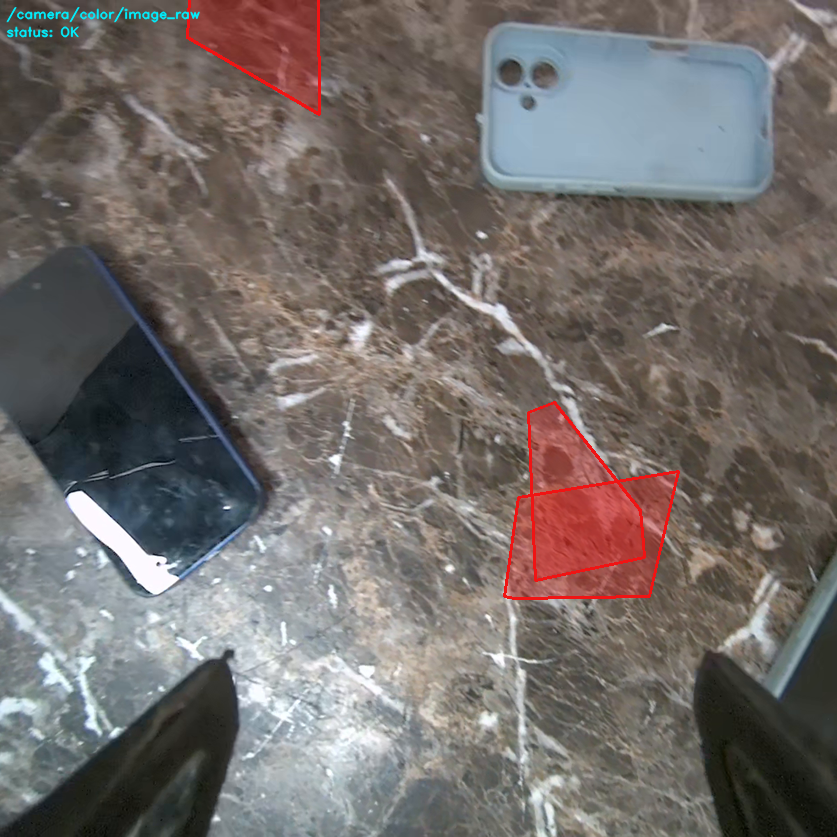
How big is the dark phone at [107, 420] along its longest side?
14.9 centimetres.
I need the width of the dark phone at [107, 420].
7.2 centimetres.
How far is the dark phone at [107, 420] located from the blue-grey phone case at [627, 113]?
29.1 centimetres.
